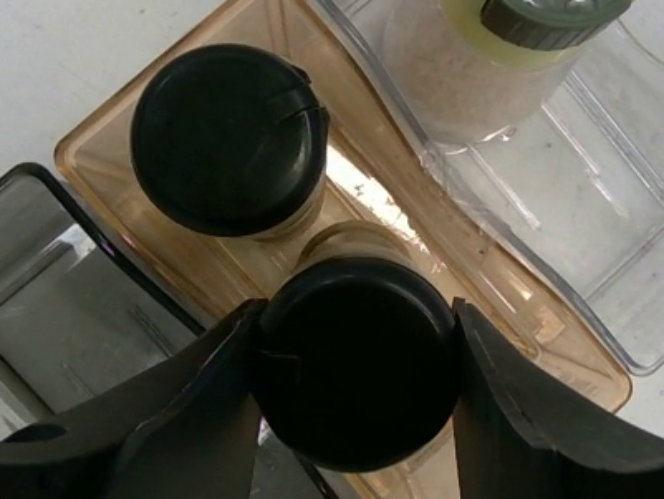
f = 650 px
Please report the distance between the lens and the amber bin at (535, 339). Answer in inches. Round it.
9 in

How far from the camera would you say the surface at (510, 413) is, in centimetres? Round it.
8 cm

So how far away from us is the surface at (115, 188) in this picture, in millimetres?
187 mm

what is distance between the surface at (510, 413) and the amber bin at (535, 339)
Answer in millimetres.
153 mm

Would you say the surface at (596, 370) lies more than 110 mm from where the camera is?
yes

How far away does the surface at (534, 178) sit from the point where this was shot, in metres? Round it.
0.25 m

